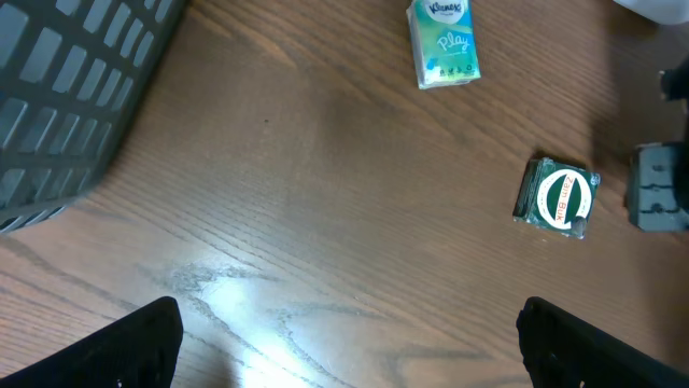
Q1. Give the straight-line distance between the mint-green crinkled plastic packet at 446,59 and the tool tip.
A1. 0.268m.

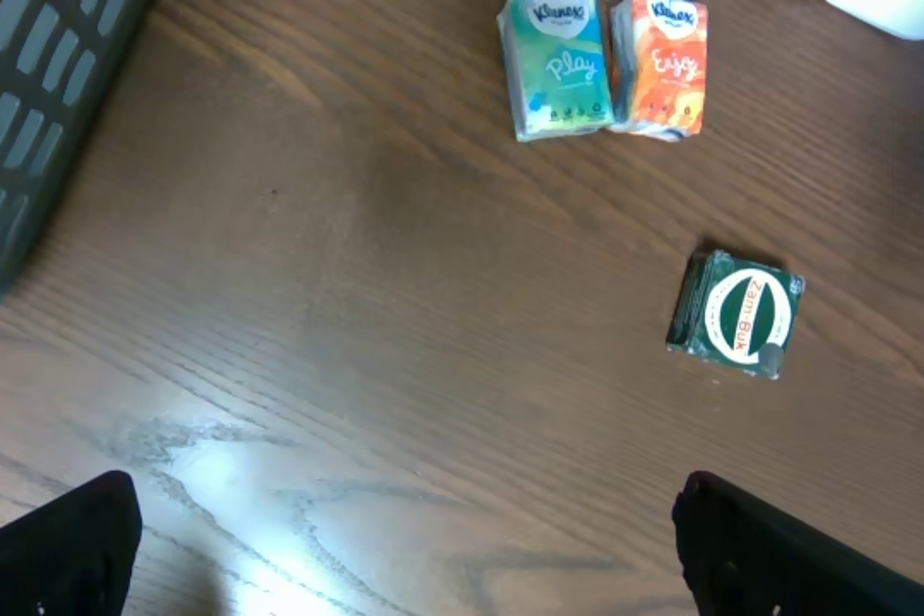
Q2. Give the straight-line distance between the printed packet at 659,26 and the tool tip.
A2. 0.313m.

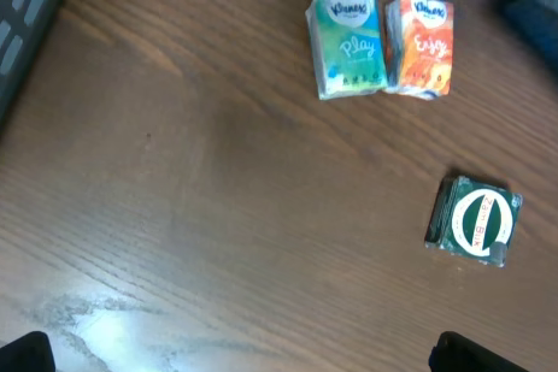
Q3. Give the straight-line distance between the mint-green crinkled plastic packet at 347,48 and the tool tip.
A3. 0.275m.

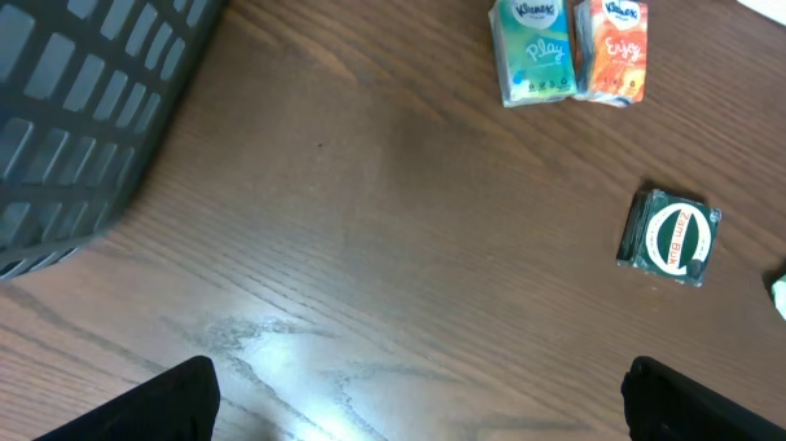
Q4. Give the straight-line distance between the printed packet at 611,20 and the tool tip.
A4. 0.314m.

